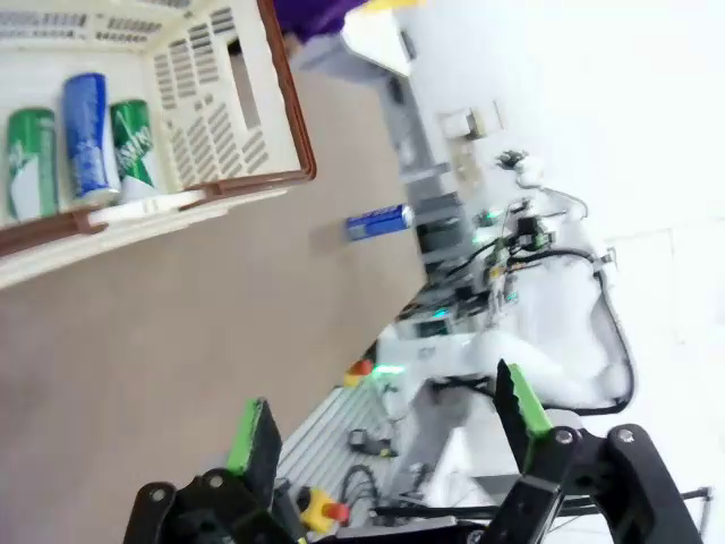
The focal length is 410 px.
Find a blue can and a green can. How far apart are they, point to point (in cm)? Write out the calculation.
Blue can: at (397, 218), depth ≈ 79.8 cm
Green can: at (134, 150), depth ≈ 36.3 cm
Gap across the image ≈ 30.2 cm
Depth gap = 79.8 - 36.3 = 43.5 cm
Total distance = √(gap across the image² + depth gap²) = √(30.2² + 43.5²) = 53.0 cm
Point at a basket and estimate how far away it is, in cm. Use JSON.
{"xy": [228, 124], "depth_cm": 39.6}
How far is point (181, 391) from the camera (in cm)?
43.4
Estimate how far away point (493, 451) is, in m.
3.435
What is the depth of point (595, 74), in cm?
325.1
